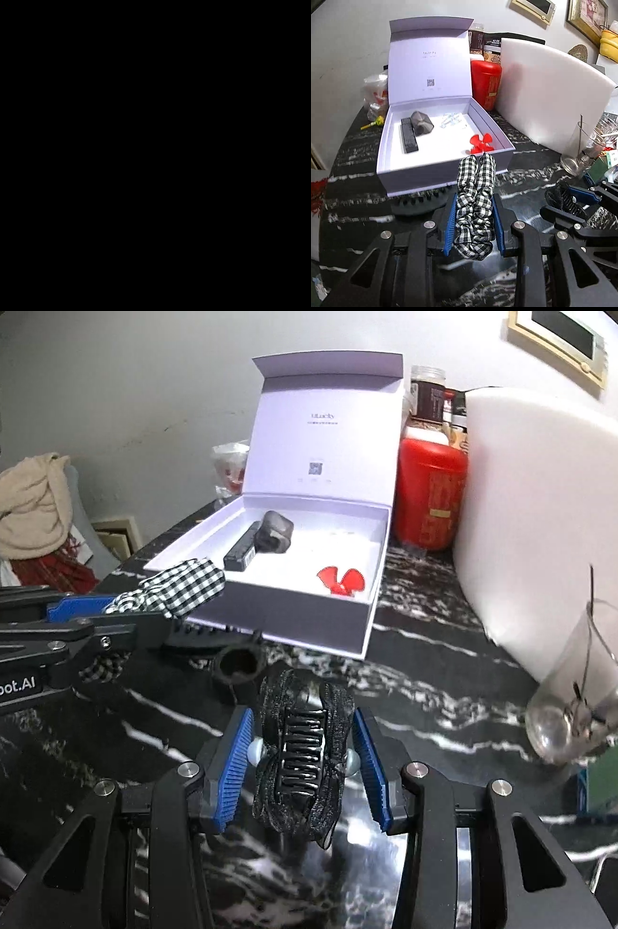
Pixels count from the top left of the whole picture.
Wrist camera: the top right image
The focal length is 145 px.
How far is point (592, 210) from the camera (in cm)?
22.5
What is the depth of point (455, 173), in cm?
22.6
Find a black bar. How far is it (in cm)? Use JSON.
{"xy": [409, 135], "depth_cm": 28.4}
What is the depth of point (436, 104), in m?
0.351
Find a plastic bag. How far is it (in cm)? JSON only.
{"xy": [375, 94], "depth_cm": 28.7}
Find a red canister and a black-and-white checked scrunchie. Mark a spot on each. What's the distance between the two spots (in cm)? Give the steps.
Red canister: at (485, 85), depth: about 36.3 cm
Black-and-white checked scrunchie: at (475, 196), depth: about 11.1 cm
Offset in the image plane: about 23.7 cm
Depth offset = 36.3 - 11.1 = 25.2 cm
Straight-line distance = sqrt(offset in the image plane^2 + depth offset^2) = sqrt(23.7^2 + 25.2^2) = 34.6 cm
